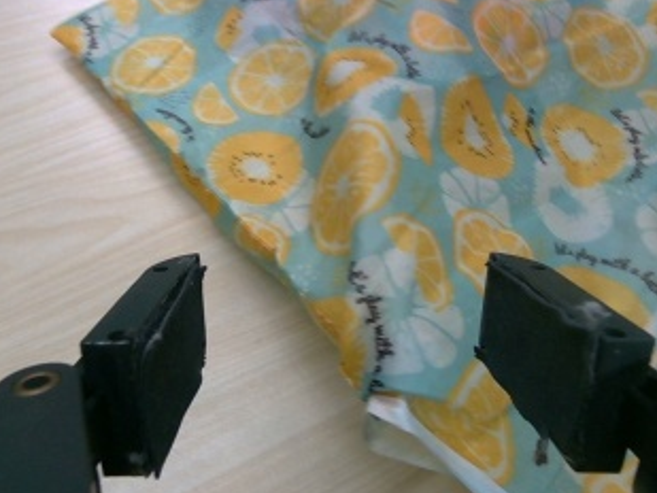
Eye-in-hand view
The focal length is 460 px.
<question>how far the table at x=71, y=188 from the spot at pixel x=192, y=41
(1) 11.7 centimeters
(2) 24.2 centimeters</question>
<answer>(1)</answer>
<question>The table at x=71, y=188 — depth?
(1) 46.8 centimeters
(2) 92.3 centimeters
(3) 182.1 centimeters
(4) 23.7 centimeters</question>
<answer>(4)</answer>
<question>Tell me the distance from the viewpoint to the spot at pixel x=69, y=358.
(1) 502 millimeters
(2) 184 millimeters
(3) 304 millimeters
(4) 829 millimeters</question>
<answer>(2)</answer>
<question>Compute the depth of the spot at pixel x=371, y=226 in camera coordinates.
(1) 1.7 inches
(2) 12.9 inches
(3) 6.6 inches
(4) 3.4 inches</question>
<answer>(3)</answer>
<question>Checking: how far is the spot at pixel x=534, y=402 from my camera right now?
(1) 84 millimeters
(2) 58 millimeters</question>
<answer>(1)</answer>
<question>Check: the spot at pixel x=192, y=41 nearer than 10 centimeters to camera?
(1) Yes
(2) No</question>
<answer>(2)</answer>
